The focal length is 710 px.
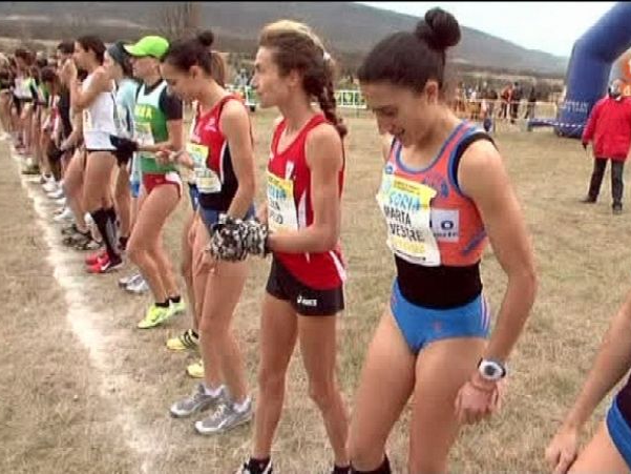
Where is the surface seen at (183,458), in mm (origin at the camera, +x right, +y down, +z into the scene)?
(-655, 1097, 3523)

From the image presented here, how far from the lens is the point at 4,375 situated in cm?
440

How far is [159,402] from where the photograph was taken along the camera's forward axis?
4124 mm

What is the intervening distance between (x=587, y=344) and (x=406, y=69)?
358cm

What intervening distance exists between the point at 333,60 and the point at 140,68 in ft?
7.45

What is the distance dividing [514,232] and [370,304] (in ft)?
12.2

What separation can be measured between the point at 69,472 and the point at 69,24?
227 feet

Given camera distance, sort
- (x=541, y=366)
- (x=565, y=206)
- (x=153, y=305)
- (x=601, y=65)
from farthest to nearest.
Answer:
(x=601, y=65) > (x=565, y=206) > (x=153, y=305) > (x=541, y=366)

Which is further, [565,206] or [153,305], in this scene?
[565,206]

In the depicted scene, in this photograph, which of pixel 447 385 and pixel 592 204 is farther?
pixel 592 204

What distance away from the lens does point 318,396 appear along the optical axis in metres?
2.98

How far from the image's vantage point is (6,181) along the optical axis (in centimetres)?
1128

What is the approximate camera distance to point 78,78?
282 inches

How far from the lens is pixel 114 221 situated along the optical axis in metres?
6.50

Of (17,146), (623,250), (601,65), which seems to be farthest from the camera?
(601,65)

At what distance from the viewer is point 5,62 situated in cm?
1394

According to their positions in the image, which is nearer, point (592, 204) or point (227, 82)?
point (227, 82)

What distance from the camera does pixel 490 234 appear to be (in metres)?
2.07

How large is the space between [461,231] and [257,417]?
145cm

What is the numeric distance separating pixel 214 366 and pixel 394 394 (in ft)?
5.44

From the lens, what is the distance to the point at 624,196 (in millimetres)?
11344

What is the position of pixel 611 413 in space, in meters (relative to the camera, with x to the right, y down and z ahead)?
(0.77, 0.46, 1.83)

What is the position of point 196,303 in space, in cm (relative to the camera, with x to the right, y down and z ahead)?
(-65, 36, 389)
